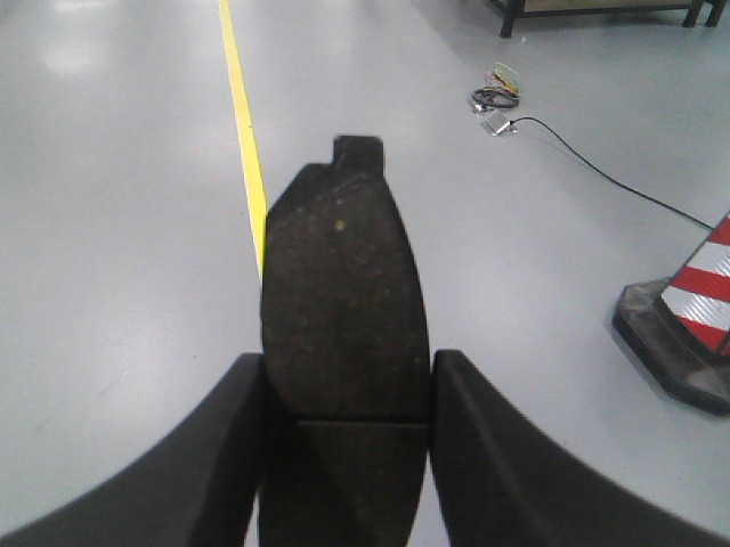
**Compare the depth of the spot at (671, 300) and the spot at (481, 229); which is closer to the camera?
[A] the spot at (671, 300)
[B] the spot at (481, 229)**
[A]

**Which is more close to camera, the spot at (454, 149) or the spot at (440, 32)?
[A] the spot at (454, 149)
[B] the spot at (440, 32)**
[A]

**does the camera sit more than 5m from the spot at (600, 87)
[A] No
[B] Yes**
[A]

